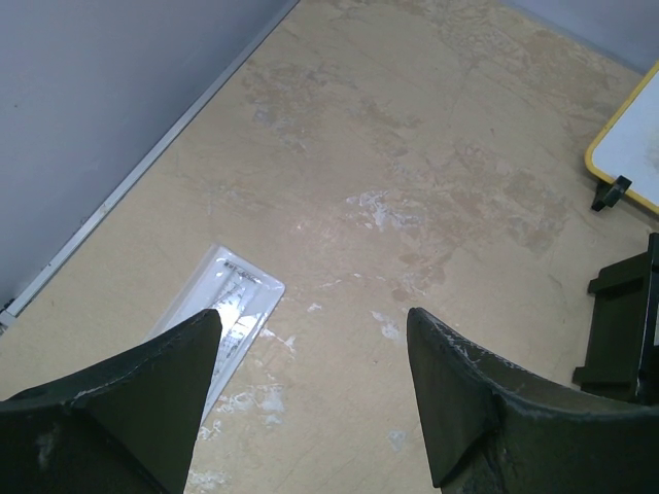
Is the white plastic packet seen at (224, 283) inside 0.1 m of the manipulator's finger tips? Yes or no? no
